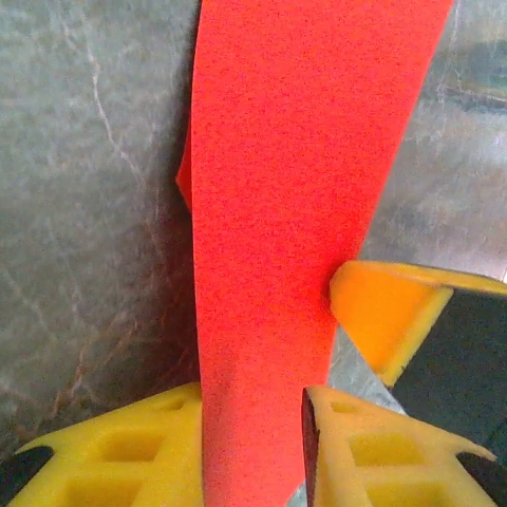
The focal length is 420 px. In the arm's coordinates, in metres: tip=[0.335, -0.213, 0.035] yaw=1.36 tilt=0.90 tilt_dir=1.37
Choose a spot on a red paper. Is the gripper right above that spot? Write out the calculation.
Red paper: at (306, 87)
Going straight down, the gripper lands at: (205, 375)
Offset right in the picture ≈ 0.043 m
Offset up in the picture ≈ 0.065 m
Picture right, in the arm's axes = (cos(yaw), sin(yaw)) = (cos(1.36), sin(1.36)) = (0.209, 0.978)
Picture up, in the arm's axes = (-sin(yaw), cos(yaw)) = (-0.978, 0.209)
Move = offset right × picture right + offset up × picture up = 0.043 × (0.209, 0.978) + 0.065 × (-0.978, 0.209) = (-0.055, 0.056) m
New position = tip + move = (0.335, -0.213) + (-0.055, 0.056) = (0.280, -0.157) m
Distance to move = √((-0.055)² + 0.056²) = 0.078 m
Lined up (within 0.02 m)? 0.078 ≥ 0.02, so no
